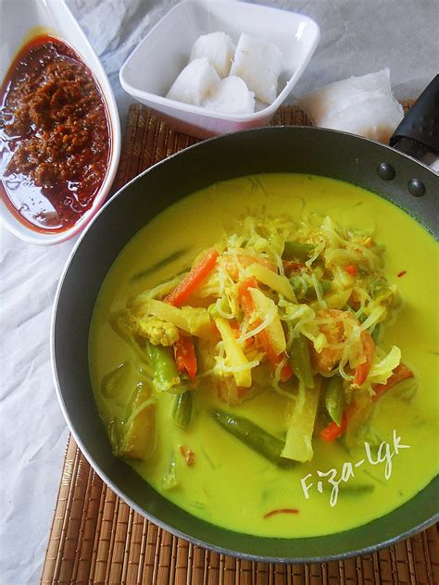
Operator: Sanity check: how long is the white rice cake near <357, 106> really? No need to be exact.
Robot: 3in
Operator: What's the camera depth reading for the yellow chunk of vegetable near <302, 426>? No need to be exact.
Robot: 19in
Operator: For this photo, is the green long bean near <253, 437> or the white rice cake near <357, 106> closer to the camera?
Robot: the green long bean
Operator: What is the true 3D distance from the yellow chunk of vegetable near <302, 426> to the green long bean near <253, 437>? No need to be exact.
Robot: 1in
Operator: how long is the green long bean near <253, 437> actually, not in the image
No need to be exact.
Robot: 2in
